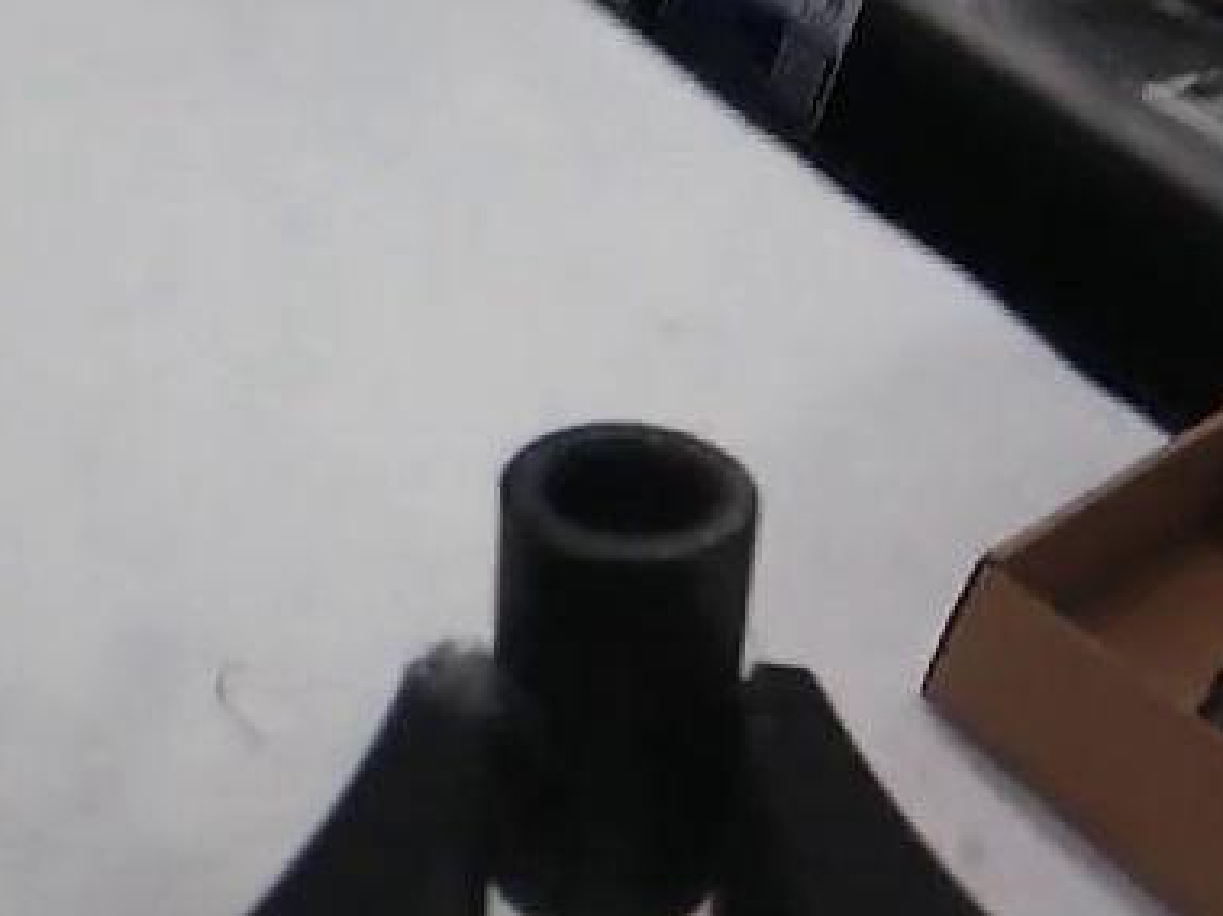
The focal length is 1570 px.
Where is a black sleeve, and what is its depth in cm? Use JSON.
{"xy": [621, 672], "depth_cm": 10.4}
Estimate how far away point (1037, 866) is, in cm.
37.3
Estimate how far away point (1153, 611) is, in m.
0.455
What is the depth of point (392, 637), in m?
0.382
